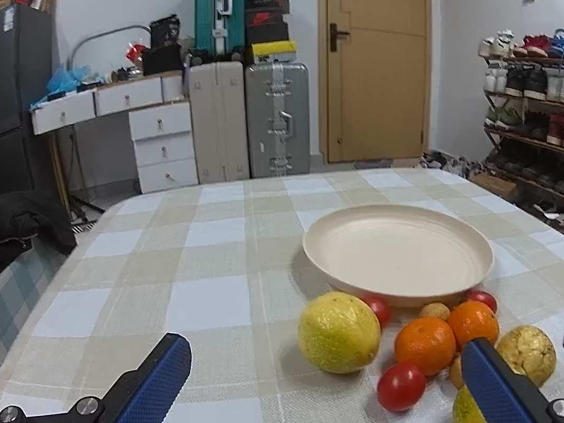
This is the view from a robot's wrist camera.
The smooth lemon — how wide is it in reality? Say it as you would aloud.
fifty-one millimetres
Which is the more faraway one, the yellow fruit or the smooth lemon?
the smooth lemon
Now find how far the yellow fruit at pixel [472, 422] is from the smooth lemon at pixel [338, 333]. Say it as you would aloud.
ninety-three millimetres
